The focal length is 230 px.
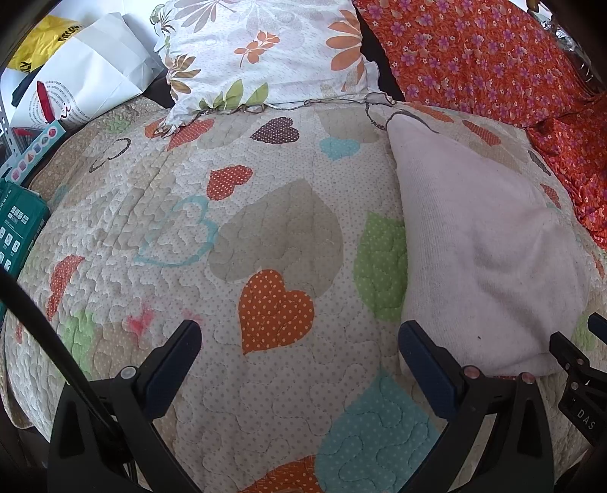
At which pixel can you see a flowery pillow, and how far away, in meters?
(266, 57), 0.288 meters

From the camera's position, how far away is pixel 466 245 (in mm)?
119

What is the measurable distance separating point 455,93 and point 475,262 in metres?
0.522

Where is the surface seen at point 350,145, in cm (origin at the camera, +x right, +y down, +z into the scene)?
(6.5, -13.9, 27.2)

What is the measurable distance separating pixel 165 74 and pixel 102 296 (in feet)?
2.099

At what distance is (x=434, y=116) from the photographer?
327 mm

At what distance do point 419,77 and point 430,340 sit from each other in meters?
0.559

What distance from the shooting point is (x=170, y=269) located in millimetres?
185

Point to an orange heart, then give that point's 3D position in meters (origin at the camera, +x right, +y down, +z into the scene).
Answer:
(275, 309), at (-0.017, 0.038, 0.158)

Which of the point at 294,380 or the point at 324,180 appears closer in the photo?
the point at 294,380

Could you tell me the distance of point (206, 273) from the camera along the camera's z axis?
180mm

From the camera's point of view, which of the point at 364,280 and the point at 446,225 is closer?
the point at 446,225

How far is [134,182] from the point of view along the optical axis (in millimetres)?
261

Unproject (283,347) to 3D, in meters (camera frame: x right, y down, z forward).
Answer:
(-0.011, 0.060, 0.142)

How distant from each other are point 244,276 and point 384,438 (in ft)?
0.497

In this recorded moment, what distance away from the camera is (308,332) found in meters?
0.148

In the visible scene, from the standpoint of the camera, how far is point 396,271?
166mm

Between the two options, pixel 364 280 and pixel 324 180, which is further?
pixel 324 180

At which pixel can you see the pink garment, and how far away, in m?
(486, 250), 0.122 m

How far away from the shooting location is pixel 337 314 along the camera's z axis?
153 mm
